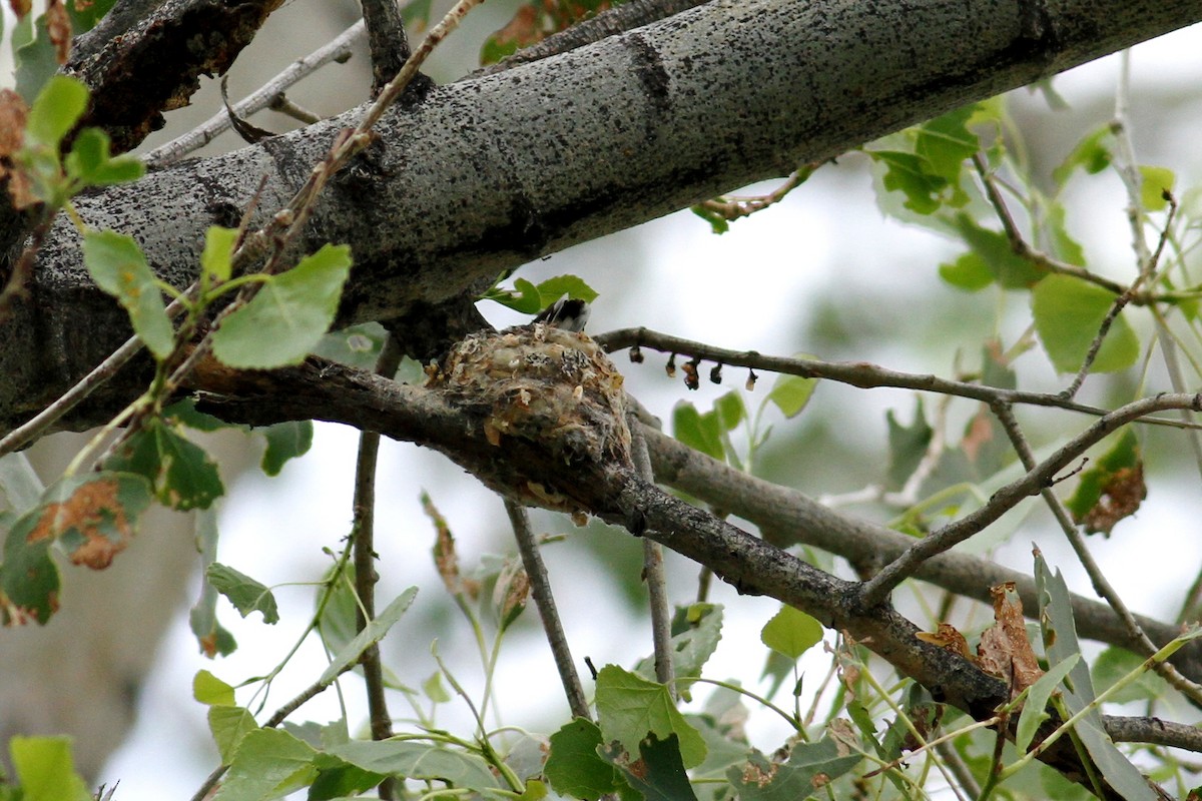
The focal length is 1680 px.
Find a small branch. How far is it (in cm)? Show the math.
Pixel: (655, 572)
Endpoints: (631, 414), (674, 697)
Size in pixels = √((674 − 631)² + (697 − 414)²) = 286 px
True size ≈ 12.0 cm
Depth = focal length × true size / size in pixels = 1680 × 12.0 / 286 = 70.5 cm
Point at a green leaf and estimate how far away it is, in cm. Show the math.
Pixel: (417, 763)
Endpoints: (327, 748), (495, 777)
Size in pixels = √((495 − 327)² + (777 − 748)²) = 170 px
True size ≈ 6.2 cm
Depth = focal length × true size / size in pixels = 1680 × 6.2 / 170 = 61.3 cm
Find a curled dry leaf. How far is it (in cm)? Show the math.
Pixel: (1009, 643)
Endpoints: (1000, 584), (1016, 696)
Size in pixels = √((1016 − 1000)² + (696 − 584)²) = 113 px
True size ≈ 4.0 cm
Depth = focal length × true size / size in pixels = 1680 × 4.0 / 113 = 59.5 cm
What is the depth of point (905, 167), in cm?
86.7
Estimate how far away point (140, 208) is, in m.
0.620
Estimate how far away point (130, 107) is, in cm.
60.7
